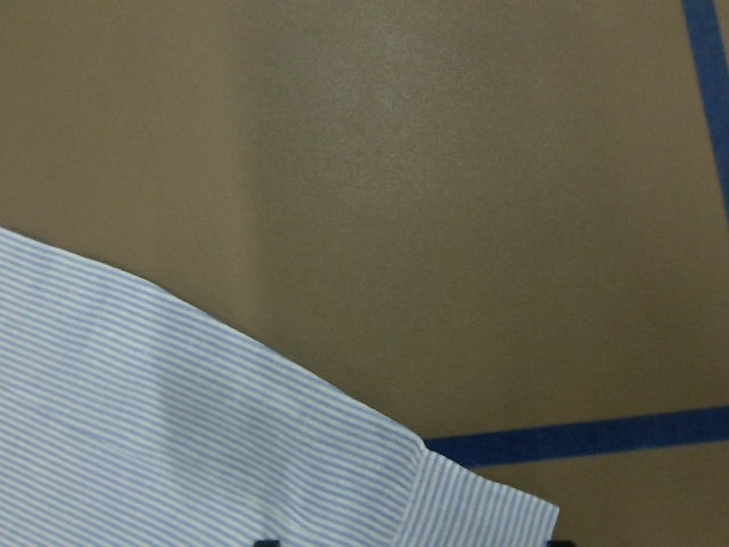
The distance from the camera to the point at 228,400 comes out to 17.0 cm.
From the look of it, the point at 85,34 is 19.3 cm from the camera.
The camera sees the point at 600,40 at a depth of 17.4 cm.
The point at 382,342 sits 17.0 cm from the camera.
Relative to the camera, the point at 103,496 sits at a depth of 17.1 cm.
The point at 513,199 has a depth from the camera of 17.1 cm.
